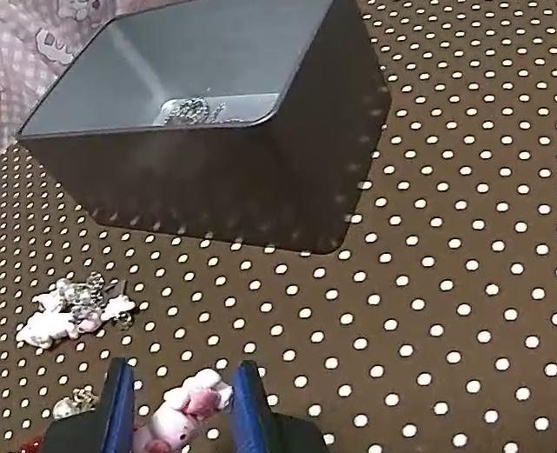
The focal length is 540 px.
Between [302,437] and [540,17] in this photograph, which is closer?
[302,437]

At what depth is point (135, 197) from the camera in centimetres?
23.0

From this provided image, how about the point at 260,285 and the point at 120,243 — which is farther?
the point at 120,243

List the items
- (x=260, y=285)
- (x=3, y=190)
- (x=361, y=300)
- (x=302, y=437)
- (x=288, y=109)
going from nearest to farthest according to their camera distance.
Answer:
(x=302, y=437) < (x=288, y=109) < (x=361, y=300) < (x=260, y=285) < (x=3, y=190)

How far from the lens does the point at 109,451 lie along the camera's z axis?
84 millimetres

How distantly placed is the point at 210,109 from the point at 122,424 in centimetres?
22.7

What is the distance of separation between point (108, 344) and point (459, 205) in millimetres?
156

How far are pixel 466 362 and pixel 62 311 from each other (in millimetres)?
180

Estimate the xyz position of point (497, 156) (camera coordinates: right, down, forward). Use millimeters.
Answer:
(89, -28, 203)

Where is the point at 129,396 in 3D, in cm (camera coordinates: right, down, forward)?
(-3.0, 3.6, 10.5)

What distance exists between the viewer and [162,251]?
243 mm

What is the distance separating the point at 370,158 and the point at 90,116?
0.145 metres

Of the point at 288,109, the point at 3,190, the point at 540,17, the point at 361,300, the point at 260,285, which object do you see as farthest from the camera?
the point at 3,190

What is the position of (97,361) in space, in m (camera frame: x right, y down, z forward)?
(-0.076, 0.058, 0.215)

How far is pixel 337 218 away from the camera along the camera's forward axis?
20.2 cm

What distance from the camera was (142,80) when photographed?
295 mm

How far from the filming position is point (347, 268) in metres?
0.200

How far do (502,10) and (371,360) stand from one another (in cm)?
20.0

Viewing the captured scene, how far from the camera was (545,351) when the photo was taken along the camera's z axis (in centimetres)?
15.0

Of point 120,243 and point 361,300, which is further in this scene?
point 120,243

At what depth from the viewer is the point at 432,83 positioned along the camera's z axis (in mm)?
243

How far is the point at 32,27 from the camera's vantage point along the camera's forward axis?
2.458ft

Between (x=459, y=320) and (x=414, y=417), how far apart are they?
0.116 feet
